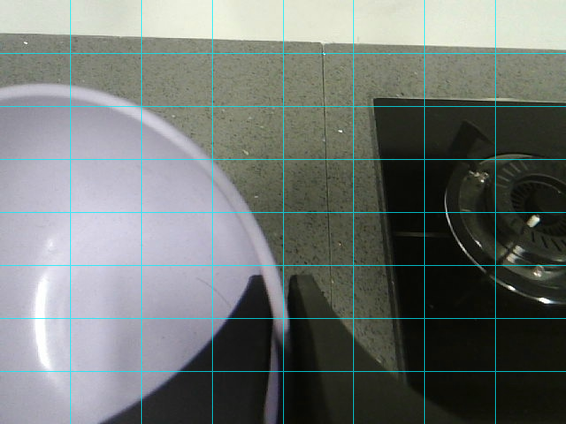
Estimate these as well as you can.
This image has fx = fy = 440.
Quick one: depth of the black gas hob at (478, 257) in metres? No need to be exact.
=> Roughly 0.42 m.
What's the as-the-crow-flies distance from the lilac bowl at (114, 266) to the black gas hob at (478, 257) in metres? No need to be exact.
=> It comes to 0.36 m.
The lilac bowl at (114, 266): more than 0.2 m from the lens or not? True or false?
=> False.
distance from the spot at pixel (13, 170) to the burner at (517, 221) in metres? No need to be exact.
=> About 0.41 m.
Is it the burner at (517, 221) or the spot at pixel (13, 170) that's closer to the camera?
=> Should be the spot at pixel (13, 170).
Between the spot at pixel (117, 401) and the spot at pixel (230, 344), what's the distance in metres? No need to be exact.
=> ~0.10 m
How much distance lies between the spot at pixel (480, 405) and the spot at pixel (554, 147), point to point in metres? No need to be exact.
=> I get 0.30 m.
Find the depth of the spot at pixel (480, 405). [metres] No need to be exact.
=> Close to 0.36 m.
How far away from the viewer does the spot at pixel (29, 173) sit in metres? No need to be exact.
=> Looks like 0.15 m.
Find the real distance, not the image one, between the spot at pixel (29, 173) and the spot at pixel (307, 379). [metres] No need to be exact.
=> Just about 0.12 m.
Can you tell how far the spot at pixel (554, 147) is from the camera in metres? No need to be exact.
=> That's 0.50 m.
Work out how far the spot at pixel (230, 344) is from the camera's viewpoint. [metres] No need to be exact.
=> Close to 0.08 m.
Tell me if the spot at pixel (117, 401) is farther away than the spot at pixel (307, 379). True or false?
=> True.
